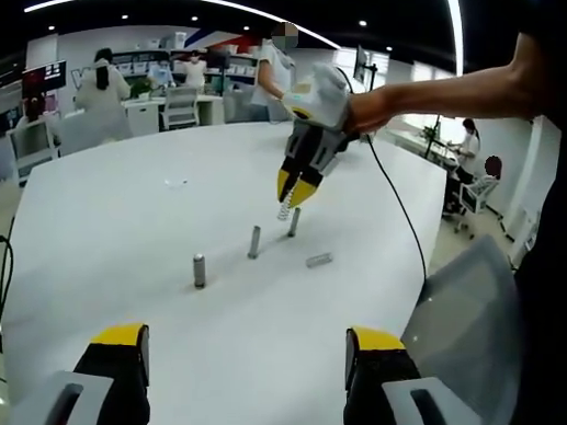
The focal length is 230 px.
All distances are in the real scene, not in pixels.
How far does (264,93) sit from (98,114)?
115.2cm

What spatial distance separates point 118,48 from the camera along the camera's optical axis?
3.22 meters

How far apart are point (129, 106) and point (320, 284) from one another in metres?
2.96

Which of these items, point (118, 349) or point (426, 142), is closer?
point (118, 349)

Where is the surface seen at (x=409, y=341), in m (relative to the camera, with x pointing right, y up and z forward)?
(0.225, -0.213, 0.311)

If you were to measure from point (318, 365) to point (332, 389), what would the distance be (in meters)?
0.04

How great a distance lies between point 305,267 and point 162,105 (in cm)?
307.0

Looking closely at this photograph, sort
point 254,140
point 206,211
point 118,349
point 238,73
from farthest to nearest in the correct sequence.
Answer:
1. point 238,73
2. point 254,140
3. point 206,211
4. point 118,349

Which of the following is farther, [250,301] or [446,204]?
[446,204]

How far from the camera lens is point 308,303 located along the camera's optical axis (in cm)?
31.3

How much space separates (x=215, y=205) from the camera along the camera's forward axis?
49.1cm

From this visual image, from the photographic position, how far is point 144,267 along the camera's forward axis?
0.30 metres

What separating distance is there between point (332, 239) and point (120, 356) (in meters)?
0.43

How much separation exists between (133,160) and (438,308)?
924mm

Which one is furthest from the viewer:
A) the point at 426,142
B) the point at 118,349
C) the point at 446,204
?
the point at 426,142

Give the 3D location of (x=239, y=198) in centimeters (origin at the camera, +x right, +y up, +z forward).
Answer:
(-10.2, 3.2, 53.4)

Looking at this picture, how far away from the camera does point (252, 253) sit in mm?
368

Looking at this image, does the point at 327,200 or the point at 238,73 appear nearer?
the point at 327,200

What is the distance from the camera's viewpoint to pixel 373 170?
954 mm

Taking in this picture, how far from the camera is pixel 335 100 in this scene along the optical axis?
0.25 metres

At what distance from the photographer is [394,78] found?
15.222 feet

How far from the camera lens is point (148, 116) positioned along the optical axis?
7.718 ft

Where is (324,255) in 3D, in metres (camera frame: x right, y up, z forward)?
(0.072, -0.075, 0.397)
